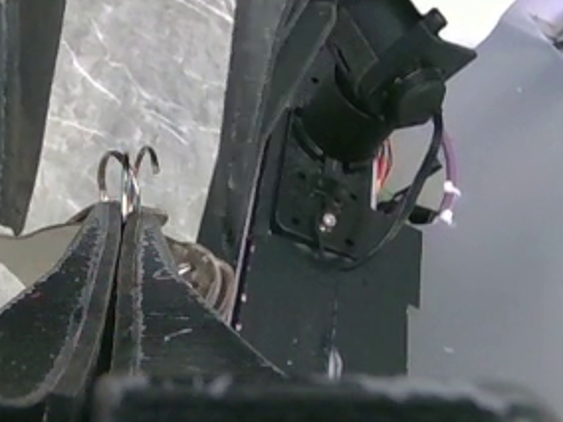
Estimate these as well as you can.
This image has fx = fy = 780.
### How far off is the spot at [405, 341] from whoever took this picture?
529 mm.

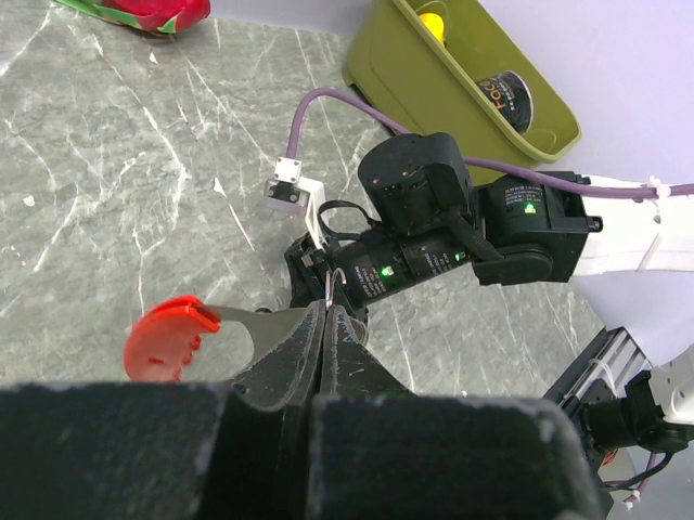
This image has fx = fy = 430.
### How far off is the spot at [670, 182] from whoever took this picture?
712 mm.

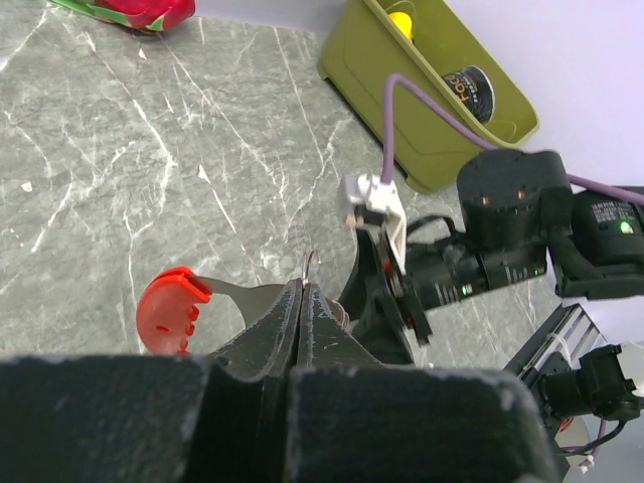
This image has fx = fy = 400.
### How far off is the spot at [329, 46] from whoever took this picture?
676 mm.

